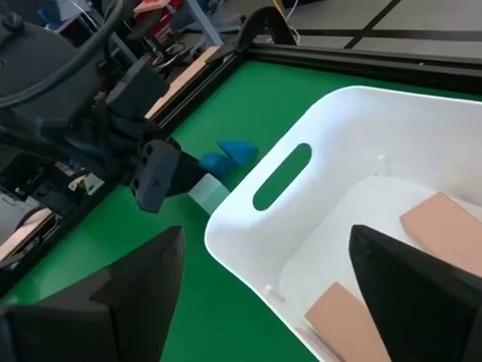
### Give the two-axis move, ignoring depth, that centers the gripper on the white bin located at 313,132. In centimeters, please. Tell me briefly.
Shift it 4.2 cm to the right and 1.2 cm up.

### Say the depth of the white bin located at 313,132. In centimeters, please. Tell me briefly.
Somewhere near 21.4 cm.

